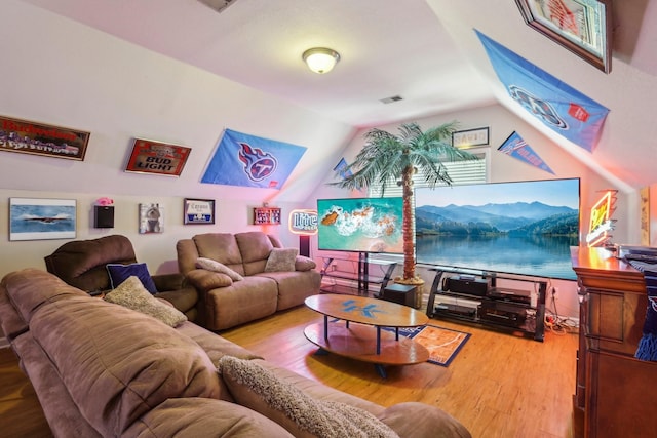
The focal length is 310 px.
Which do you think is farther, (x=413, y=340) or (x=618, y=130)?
(x=413, y=340)

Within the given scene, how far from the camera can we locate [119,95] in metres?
2.84

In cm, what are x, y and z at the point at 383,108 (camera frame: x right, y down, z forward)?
(74, -150, 422)

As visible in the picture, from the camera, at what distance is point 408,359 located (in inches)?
97.7

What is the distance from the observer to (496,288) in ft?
12.1

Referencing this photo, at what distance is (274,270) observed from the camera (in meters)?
4.46

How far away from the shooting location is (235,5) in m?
2.06

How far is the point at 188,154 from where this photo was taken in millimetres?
3805

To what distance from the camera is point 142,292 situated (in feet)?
7.63

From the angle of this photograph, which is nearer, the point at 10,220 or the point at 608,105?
the point at 608,105

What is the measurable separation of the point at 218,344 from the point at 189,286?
73.3 inches

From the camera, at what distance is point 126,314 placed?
107cm

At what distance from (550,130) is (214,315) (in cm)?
388

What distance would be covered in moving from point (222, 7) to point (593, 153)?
310 cm

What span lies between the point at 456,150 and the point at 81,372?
4037mm

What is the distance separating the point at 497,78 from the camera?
8.99ft

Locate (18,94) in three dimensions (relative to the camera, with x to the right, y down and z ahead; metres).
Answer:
(-2.44, -0.98, 2.46)

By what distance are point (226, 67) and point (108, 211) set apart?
2.11 metres

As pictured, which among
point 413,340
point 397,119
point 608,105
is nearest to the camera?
point 608,105

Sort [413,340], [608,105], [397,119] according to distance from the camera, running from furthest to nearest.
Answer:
[397,119], [413,340], [608,105]

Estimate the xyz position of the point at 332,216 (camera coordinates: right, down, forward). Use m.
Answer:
(0.06, -0.03, 4.83)

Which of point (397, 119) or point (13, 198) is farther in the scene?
point (397, 119)

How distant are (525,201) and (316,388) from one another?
301cm
